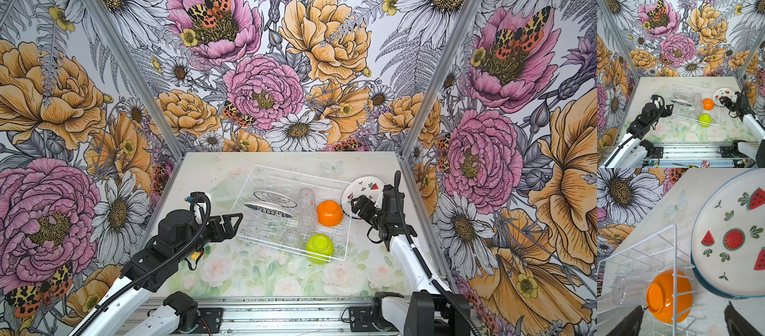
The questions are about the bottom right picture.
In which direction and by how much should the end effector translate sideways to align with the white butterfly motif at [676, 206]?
2.0 cm to the left

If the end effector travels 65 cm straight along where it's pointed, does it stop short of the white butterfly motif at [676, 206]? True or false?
False

